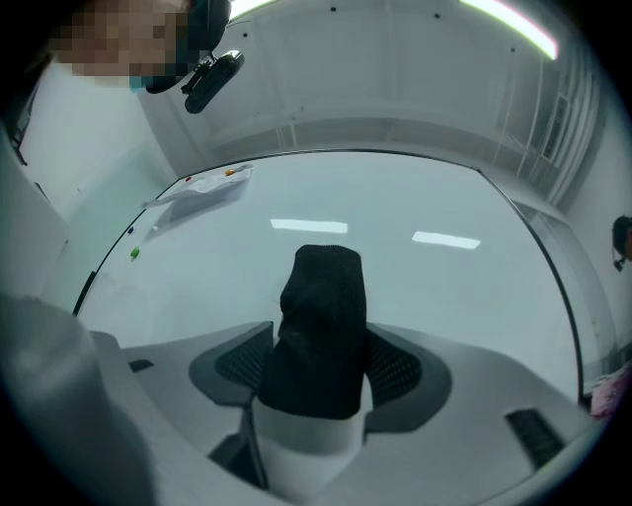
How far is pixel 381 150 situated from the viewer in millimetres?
361

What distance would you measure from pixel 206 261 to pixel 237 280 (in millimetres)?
63

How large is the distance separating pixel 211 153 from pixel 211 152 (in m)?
0.015

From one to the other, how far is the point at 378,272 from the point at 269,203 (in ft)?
0.624

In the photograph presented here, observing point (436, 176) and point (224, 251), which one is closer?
point (224, 251)

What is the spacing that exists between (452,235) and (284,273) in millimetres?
201

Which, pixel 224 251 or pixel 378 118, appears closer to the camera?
pixel 224 251

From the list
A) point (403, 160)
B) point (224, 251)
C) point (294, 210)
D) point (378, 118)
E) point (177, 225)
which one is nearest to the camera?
point (224, 251)

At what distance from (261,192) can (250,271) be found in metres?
0.174

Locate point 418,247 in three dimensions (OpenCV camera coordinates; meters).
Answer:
(0.109, -0.004, 0.140)

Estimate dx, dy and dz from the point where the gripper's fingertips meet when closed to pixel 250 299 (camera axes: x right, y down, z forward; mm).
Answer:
(-52, -9, 19)

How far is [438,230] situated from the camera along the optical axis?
0.152 meters

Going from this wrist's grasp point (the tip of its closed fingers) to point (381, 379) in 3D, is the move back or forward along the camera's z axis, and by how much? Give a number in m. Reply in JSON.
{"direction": "back", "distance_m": 0.033}

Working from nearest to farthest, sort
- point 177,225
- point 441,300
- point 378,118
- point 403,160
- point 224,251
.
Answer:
point 441,300
point 224,251
point 177,225
point 403,160
point 378,118

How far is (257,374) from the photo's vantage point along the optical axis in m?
0.082

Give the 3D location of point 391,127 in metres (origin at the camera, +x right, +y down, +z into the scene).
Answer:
(0.906, -1.463, 1.360)

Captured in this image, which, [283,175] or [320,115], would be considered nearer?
[283,175]

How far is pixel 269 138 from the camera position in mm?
1534

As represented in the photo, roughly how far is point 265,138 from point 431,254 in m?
2.109

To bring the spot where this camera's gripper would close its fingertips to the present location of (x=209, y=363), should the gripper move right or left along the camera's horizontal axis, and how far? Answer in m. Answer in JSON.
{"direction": "left", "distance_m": 0.039}

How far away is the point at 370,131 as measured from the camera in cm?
136.3

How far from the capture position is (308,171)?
29.5 cm

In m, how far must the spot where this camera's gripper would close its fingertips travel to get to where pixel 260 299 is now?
0.047

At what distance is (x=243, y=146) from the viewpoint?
162.9 cm

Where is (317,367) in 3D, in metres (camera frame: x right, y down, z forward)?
(0.002, 0.076, 0.084)

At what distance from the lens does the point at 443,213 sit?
0.171 meters

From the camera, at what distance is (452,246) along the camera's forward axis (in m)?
0.135
